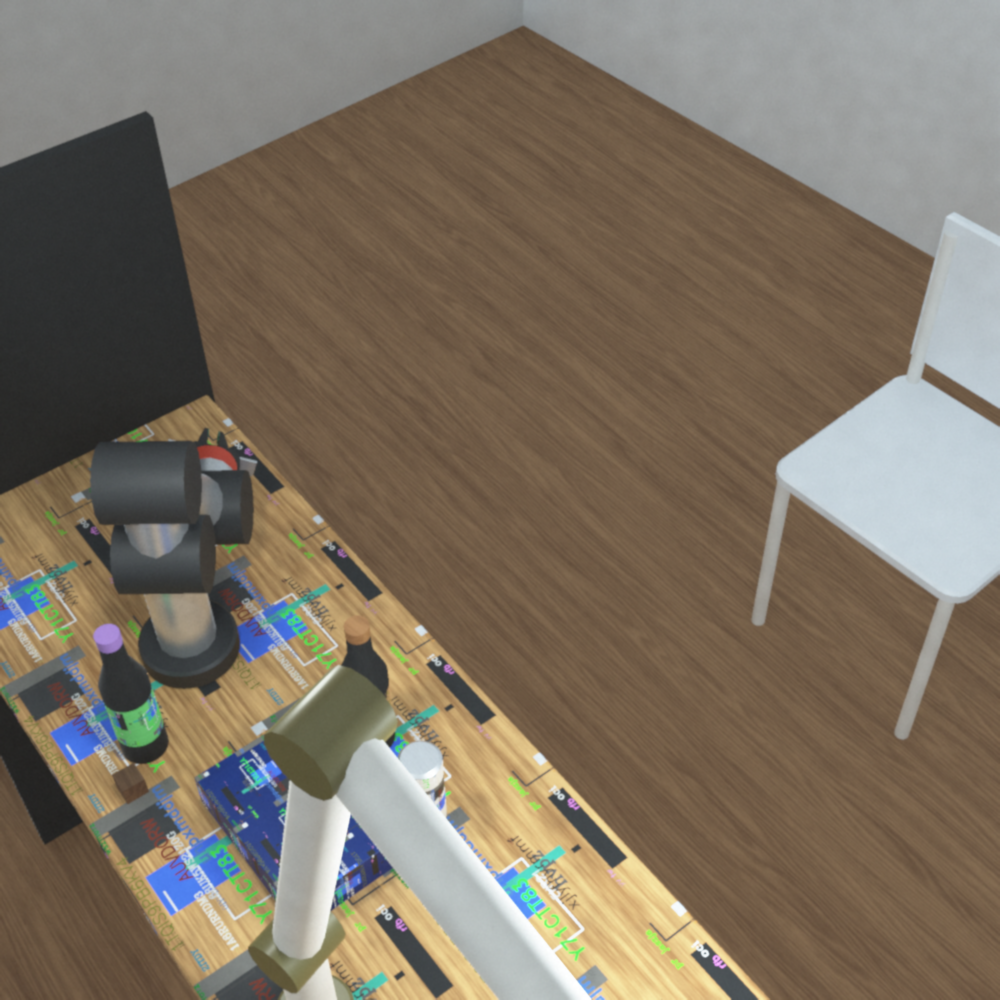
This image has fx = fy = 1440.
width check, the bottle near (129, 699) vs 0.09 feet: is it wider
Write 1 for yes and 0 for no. 1
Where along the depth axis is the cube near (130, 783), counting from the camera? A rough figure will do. Approx. 6 feet.
